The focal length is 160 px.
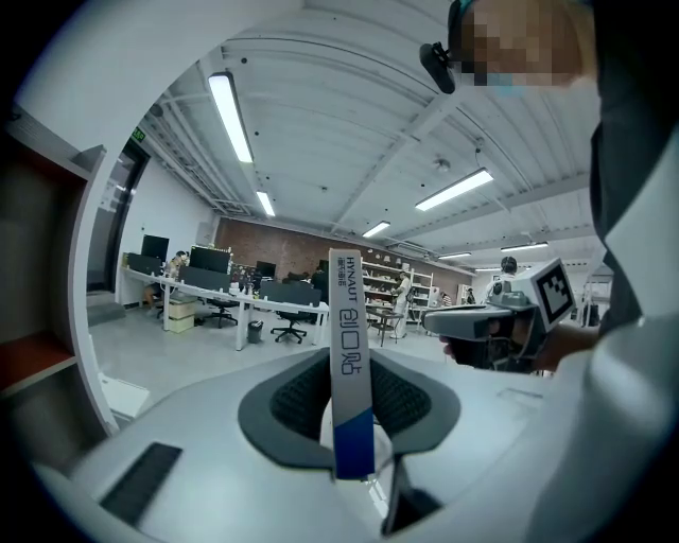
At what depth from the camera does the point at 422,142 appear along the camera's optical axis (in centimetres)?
149.2

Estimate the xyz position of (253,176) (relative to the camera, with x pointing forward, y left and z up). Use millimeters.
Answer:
(2572, 1708, 1806)

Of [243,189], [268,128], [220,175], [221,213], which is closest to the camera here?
[268,128]

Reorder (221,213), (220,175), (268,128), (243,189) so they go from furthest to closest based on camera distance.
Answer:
1. (221,213)
2. (243,189)
3. (220,175)
4. (268,128)

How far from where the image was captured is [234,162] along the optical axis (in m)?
2.255

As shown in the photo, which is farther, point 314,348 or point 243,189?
point 243,189

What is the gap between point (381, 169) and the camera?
1.945 m

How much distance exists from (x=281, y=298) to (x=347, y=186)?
7.423 ft

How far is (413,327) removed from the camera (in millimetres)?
5052

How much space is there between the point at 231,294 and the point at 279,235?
319.1cm

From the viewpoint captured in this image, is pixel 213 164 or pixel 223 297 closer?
pixel 223 297

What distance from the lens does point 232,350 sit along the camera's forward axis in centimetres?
182.7

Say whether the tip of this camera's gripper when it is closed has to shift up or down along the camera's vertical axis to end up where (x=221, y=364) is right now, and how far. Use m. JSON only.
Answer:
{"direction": "down", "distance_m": 1.038}

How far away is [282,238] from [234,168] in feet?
8.222

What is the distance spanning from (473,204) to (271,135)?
341.1 centimetres

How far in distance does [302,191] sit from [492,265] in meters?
6.009

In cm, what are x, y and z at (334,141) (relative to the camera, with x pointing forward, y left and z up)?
(176.8, 10.5, 169.9)

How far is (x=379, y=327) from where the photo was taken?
335.5cm

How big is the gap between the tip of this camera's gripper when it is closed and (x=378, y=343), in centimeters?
352.9

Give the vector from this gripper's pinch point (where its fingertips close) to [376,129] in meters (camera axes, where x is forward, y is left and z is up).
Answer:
(1.377, -0.377, 1.692)

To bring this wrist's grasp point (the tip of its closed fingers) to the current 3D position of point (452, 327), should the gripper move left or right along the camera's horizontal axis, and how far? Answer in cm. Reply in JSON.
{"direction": "right", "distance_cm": 12.8}

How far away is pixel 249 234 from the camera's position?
4527 millimetres

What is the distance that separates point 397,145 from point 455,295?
17.340 feet

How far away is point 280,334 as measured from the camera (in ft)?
8.417

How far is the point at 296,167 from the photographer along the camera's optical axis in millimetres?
2384

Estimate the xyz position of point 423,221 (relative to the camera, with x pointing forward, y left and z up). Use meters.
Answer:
(3.424, -1.884, 1.166)
